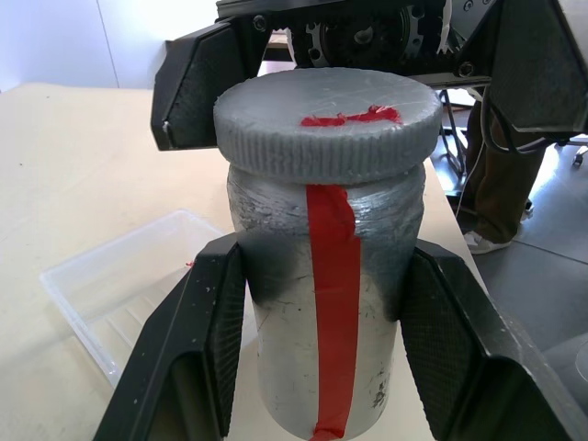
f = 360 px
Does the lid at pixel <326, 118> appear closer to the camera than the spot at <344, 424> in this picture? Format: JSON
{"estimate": true}
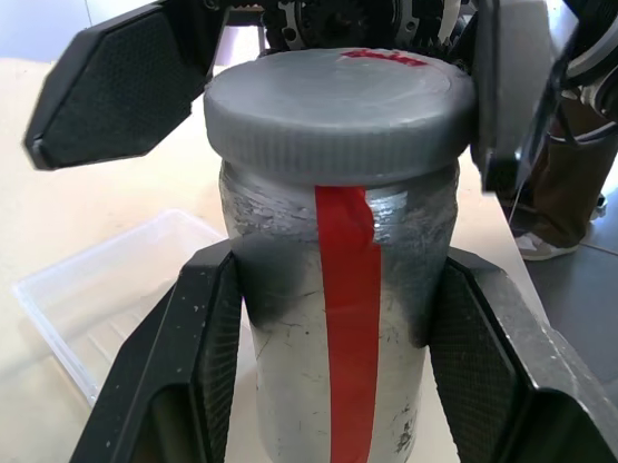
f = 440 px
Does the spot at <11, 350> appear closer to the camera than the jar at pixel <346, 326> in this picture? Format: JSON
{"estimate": false}
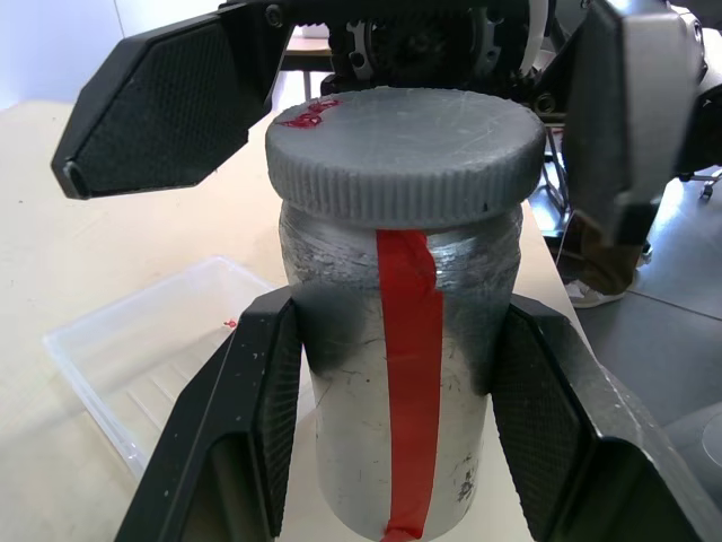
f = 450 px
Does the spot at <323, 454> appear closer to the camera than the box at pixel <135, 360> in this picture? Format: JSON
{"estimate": true}
